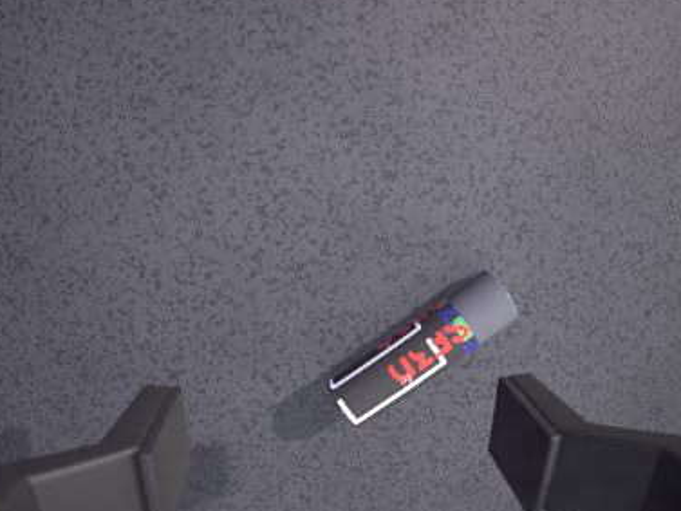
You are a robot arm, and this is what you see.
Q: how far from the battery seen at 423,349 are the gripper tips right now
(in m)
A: Around 0.058 m
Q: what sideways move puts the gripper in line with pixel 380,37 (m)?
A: 0.018 m to the right
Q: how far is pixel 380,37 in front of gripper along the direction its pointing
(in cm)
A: Around 6.7 cm
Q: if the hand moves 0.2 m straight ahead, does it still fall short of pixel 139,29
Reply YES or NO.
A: NO
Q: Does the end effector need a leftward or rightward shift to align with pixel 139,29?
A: Left
